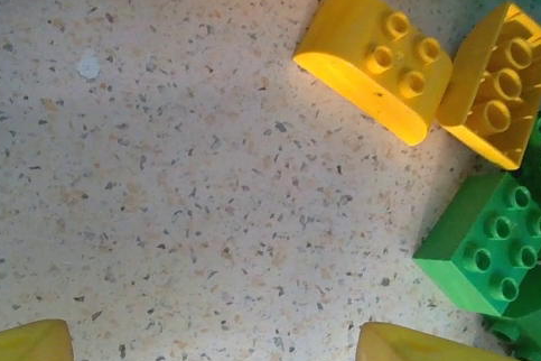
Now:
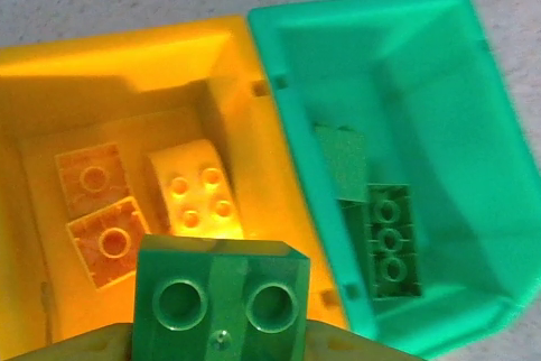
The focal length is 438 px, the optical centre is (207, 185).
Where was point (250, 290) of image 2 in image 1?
moved
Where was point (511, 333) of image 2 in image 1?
out of view
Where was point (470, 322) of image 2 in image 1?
out of view
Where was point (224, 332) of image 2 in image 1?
moved
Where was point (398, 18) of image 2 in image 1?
out of view
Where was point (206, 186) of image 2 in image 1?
out of view
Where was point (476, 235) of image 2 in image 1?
out of view
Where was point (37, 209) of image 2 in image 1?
out of view
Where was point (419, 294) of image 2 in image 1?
out of view
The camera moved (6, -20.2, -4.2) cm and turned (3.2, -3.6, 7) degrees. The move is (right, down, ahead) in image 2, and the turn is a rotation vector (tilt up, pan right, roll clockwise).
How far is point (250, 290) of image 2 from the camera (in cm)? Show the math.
In image 1: it moved, so can't triangulate
Estimated depth ≈ 7.6 cm
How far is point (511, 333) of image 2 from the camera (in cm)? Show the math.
In image 1: out of view, so can't triangulate
Estimated depth ≈ 27.3 cm
